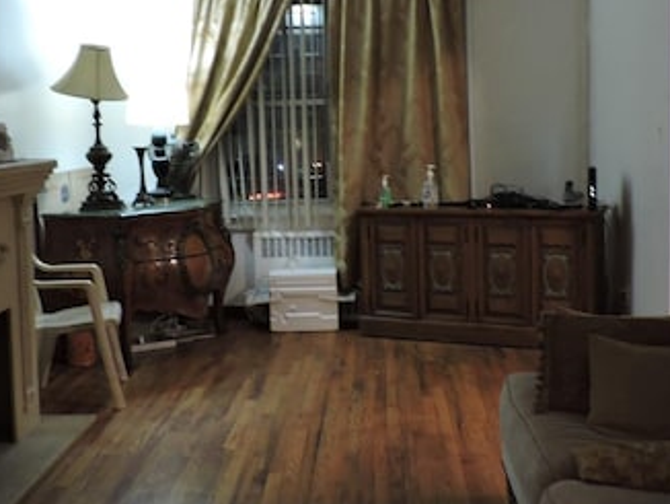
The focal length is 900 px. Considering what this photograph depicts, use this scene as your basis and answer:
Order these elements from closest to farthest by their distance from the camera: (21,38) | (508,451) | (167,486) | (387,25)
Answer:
(508,451) < (167,486) < (21,38) < (387,25)

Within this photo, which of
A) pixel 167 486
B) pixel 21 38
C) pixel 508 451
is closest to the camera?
pixel 508 451

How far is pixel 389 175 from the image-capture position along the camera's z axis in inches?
221

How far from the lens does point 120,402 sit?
13.7 feet

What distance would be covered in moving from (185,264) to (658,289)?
2495 millimetres

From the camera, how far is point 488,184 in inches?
226

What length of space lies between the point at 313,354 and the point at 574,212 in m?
1.65

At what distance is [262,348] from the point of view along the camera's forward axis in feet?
17.1

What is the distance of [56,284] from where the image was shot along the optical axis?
4.07 m

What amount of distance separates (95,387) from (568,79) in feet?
11.2

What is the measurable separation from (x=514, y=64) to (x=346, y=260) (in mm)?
1637

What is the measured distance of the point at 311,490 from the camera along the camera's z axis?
319cm

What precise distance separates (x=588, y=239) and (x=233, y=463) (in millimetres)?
2481

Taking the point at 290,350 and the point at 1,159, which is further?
the point at 290,350

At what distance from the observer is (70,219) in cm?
475

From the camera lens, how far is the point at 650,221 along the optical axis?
14.8 ft

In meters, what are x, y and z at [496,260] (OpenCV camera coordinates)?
(0.92, 0.04, 5.13)

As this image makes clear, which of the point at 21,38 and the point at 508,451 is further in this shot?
the point at 21,38

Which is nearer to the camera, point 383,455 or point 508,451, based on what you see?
point 508,451

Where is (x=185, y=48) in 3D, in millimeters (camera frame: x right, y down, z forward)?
(-945, -1292, 5625)

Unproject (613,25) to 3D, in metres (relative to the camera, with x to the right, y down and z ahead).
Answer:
(1.58, -1.28, 5.02)

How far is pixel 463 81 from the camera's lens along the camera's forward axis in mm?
5546

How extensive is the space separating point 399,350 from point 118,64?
2.53 meters
